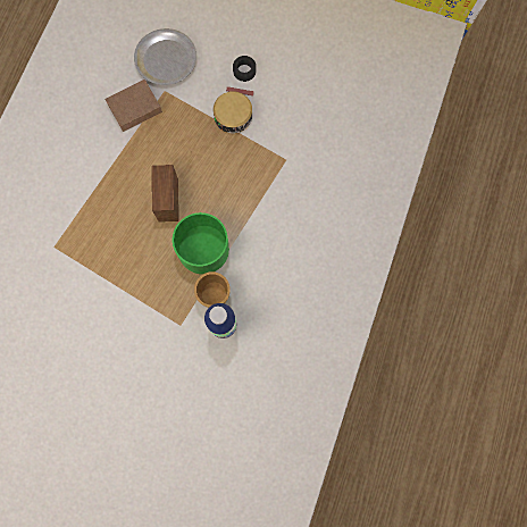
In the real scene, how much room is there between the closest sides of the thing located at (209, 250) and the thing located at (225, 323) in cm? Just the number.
8.2
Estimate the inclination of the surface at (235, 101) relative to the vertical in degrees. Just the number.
90
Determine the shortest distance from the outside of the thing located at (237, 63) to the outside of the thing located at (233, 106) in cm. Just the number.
4.7
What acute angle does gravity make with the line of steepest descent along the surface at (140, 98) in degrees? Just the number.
90
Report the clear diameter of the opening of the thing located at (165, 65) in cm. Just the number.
13.3
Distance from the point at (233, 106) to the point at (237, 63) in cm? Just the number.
11.7
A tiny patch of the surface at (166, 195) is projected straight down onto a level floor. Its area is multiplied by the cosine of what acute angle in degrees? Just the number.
0
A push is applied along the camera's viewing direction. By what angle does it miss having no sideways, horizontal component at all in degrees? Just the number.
13
